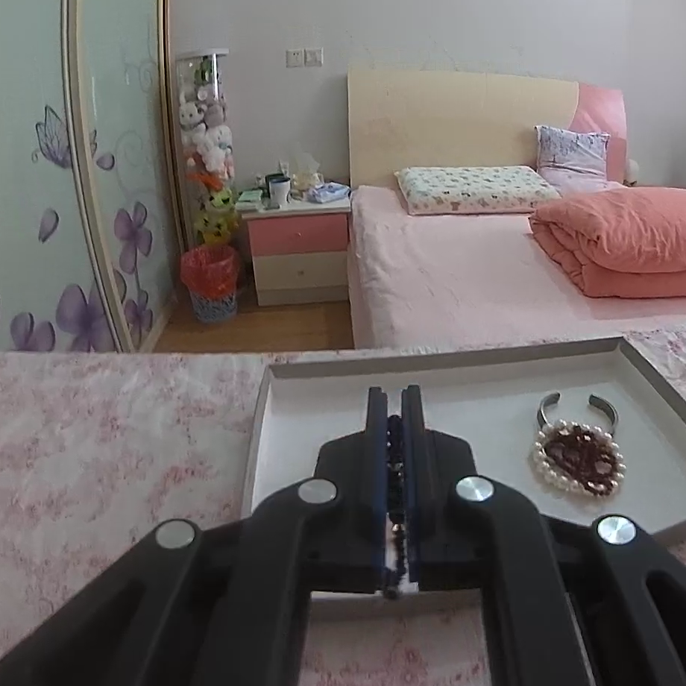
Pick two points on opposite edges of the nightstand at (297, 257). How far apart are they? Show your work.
Physical size ≈ 45.7 cm
Opposite edges: (294, 202), (301, 303)
Apparent size = √((301 − 294)² + (303 − 202)²) = 101 px
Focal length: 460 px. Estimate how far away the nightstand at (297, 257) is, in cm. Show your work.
Distance from the camera = focal length × physical size ÷ apparent size = 460 × 45.7 ÷ 101 = 208.1 cm
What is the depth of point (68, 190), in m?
1.148
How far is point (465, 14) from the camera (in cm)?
193.4
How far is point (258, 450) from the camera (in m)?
0.288
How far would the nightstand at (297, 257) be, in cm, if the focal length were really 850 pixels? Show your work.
Distance from the camera = focal length × physical size ÷ apparent size = 850 × 45.7 ÷ 101 = 384.6 cm
